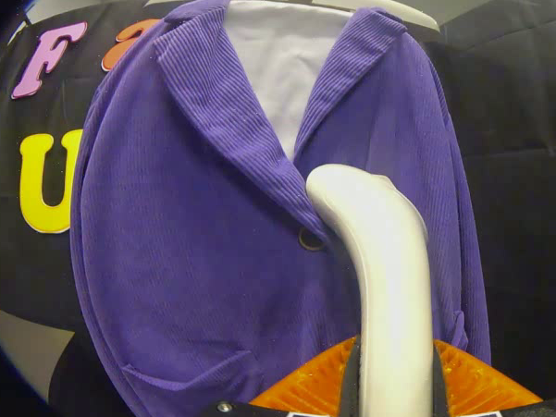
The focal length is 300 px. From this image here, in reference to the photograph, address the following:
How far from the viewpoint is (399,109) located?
24.3 centimetres

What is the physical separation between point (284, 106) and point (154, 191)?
0.131 meters

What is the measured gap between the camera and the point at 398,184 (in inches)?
9.37

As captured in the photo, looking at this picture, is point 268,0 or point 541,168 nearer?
point 268,0

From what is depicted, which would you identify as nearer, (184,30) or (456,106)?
(184,30)

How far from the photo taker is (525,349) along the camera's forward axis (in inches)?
18.16

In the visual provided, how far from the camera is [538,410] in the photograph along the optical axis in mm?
41

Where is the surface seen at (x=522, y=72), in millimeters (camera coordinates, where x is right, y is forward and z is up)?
(545, 483, 399)

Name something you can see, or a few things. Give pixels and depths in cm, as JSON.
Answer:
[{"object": "pocket", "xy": [193, 384], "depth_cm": 20.5}, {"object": "white shirt", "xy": [279, 64], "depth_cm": 25.4}, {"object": "steamer", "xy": [387, 308], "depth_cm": 11.4}, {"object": "jacket", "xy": [210, 236], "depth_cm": 22.4}, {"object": "dark button", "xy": [310, 240], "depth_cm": 22.1}]

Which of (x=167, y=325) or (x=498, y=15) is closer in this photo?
(x=167, y=325)

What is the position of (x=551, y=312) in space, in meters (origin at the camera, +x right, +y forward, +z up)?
(0.550, 0.408, -0.271)

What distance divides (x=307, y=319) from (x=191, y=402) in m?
0.144

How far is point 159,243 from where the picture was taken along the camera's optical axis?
22.0cm

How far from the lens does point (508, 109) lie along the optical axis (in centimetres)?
53.4

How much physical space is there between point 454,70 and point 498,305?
2.613ft

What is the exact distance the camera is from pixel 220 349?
0.713 ft

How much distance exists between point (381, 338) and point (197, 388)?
187mm

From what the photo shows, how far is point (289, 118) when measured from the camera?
24.3 centimetres
